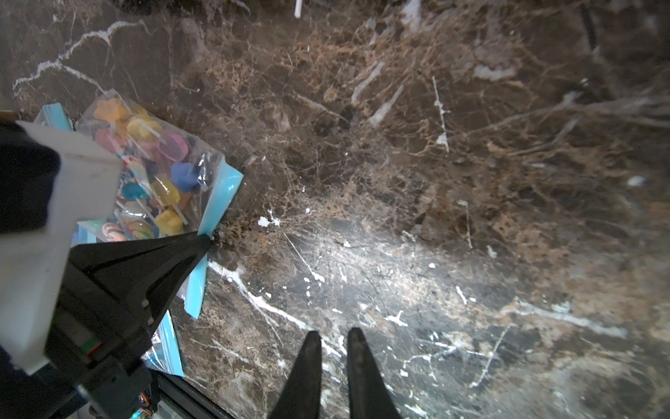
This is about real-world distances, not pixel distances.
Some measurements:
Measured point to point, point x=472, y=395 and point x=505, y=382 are 0.8 in apart.
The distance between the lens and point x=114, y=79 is 8.5 in.
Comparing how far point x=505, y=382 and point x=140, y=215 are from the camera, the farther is point x=140, y=215.
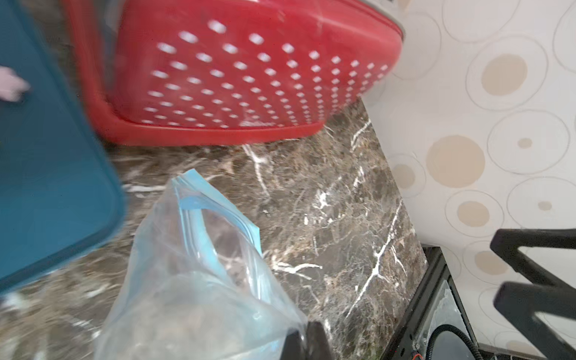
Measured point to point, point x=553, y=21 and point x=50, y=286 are 24.9 in apart.
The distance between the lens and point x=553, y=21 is 13.0 in.
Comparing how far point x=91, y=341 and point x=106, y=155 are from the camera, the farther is point x=106, y=155.
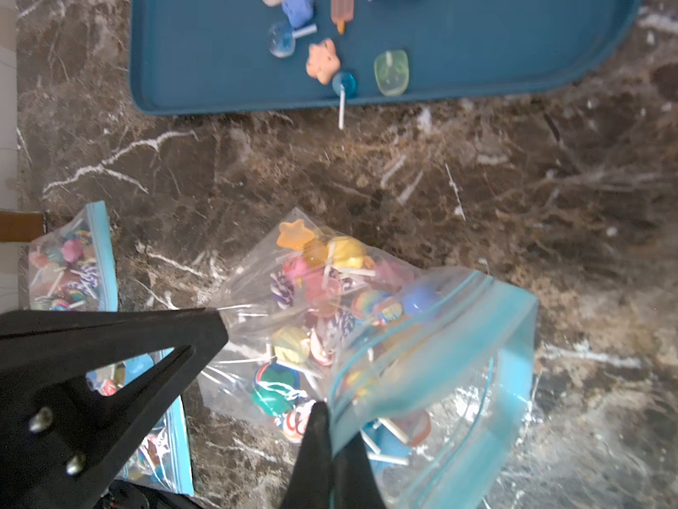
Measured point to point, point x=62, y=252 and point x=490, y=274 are 16.8 in apart.
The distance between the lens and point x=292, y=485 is 2.5 in.
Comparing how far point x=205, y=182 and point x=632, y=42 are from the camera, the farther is point x=205, y=182.
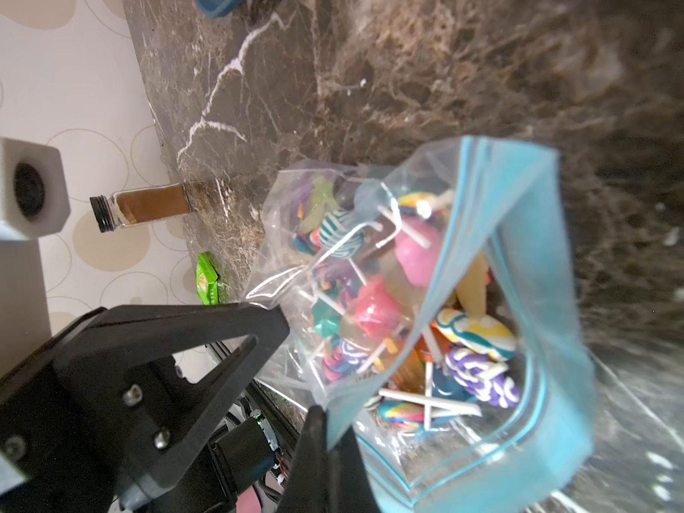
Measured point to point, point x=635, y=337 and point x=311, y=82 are 6.2 in apart.
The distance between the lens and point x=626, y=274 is 3.2 in.
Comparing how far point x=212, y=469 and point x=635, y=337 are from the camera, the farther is point x=212, y=469.
